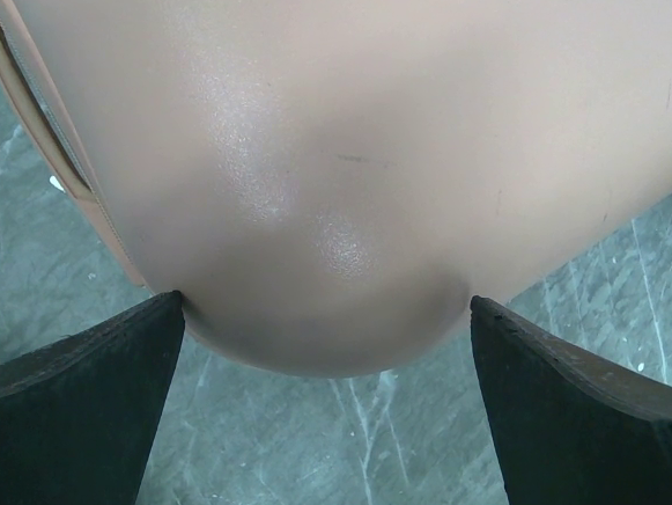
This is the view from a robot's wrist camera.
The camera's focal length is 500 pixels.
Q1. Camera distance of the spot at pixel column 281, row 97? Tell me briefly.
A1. Maybe 12.6 cm.

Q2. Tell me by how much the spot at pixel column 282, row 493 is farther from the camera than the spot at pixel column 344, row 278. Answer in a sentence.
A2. It's 20.9 cm farther away.

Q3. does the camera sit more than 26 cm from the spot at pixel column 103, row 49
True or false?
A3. False.

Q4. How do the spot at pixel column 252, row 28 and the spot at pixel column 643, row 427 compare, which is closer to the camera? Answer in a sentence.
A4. The closer one is the spot at pixel column 643, row 427.

